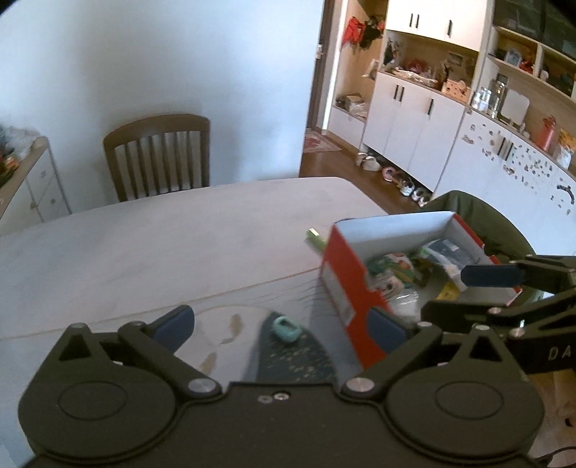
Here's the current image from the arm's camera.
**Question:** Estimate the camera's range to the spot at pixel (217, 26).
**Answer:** ~77.4 centimeters

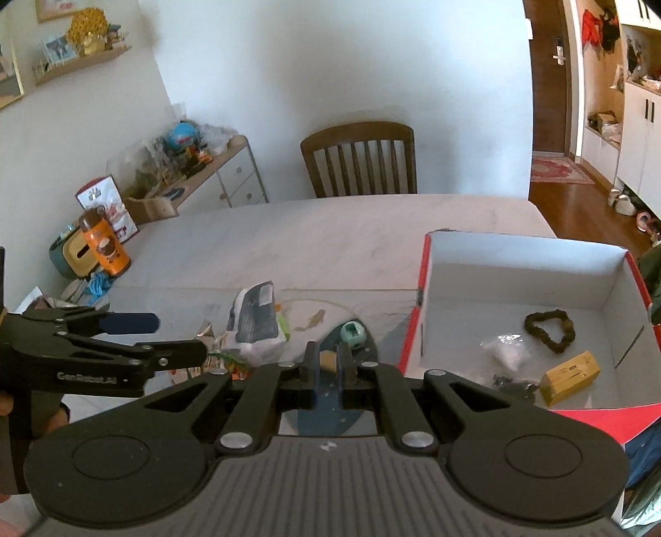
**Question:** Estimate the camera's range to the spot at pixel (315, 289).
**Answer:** ~48.1 centimeters

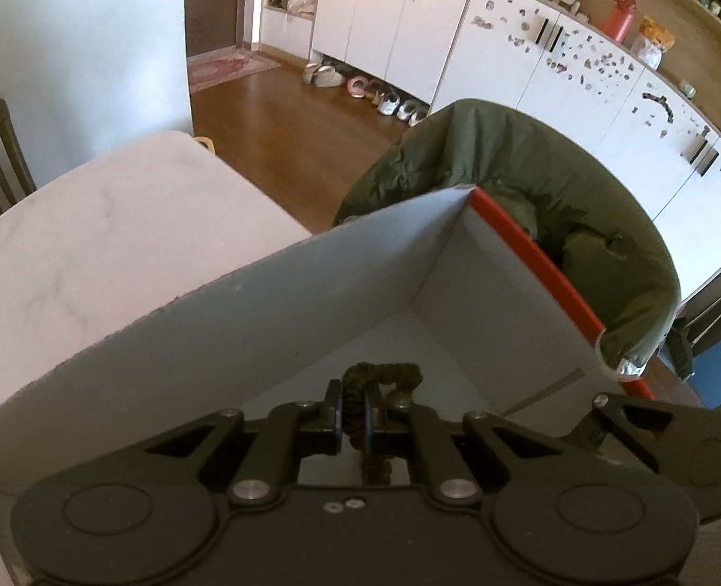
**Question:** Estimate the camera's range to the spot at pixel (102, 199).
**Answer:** ~23.3 centimeters

